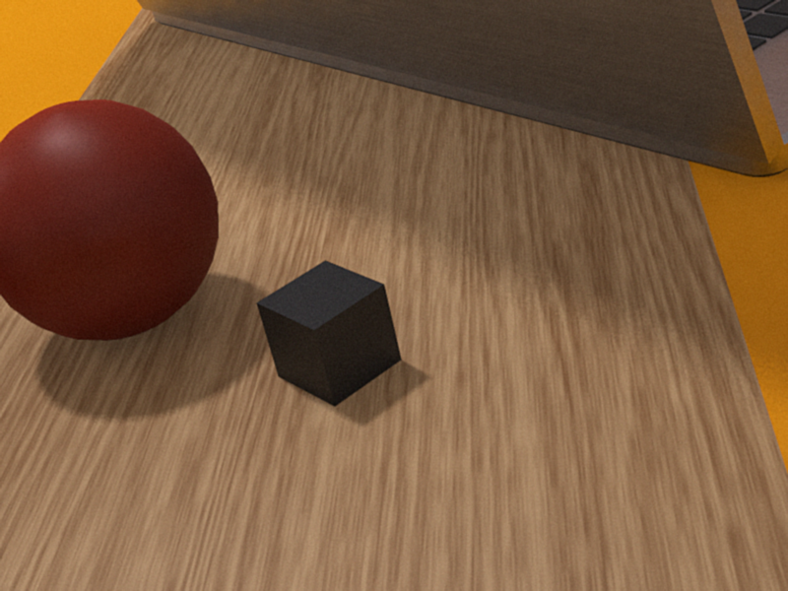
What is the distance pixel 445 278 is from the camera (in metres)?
0.35

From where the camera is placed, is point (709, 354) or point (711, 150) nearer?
point (709, 354)

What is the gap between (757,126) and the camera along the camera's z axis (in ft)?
1.12

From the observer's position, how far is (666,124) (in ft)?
1.21

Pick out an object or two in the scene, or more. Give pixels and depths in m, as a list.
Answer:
- block [330, 331]: 0.296 m

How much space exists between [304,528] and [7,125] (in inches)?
12.37

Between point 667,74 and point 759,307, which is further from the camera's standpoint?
point 667,74

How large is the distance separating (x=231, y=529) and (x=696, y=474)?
10.2 cm

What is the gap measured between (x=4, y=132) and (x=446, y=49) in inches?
7.94

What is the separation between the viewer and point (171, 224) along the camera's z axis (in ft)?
1.05

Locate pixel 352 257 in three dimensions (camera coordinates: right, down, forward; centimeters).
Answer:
(-1.2, -1.1, 36.6)

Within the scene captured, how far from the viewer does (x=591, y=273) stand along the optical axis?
0.33m

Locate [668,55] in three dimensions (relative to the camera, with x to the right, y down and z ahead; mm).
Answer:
(76, -67, 341)

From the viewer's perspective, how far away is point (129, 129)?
1.054 ft

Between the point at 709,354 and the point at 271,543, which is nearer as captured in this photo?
the point at 271,543

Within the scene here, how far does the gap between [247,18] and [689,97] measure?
0.764ft

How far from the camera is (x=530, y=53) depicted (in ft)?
1.28

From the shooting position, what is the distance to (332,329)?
0.971 feet
